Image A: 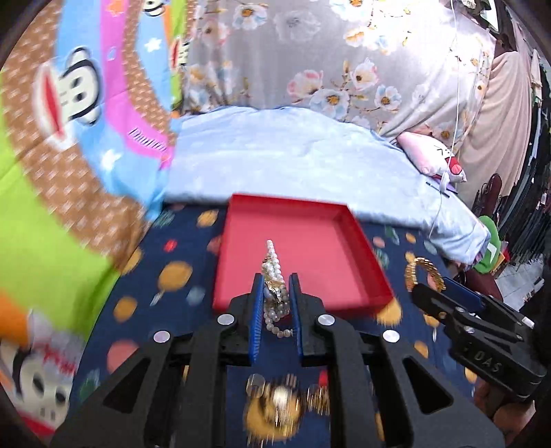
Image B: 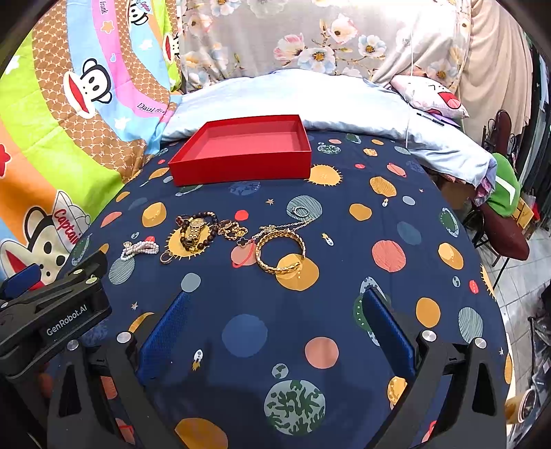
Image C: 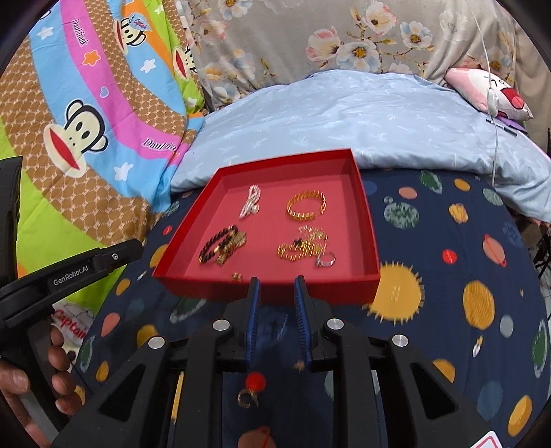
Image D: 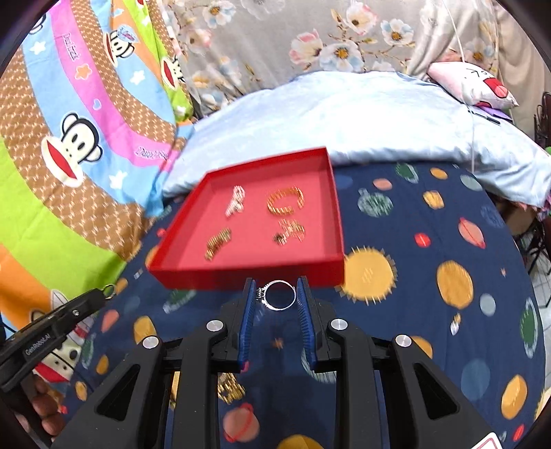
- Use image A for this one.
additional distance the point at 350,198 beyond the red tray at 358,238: 11.4 cm
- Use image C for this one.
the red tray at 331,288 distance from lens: 16.8 cm
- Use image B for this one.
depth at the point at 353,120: 49.8 cm
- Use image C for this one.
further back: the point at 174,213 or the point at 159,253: the point at 174,213
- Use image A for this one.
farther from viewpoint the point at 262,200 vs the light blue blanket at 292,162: the light blue blanket at 292,162
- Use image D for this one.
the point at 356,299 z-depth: 19.5 cm
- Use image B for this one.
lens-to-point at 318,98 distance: 67.3 cm
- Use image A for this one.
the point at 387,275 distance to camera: 35.4 cm
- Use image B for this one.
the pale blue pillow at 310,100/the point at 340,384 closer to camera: the point at 340,384
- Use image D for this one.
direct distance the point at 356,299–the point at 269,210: 19.2 cm
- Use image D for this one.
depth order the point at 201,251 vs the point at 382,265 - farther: the point at 201,251
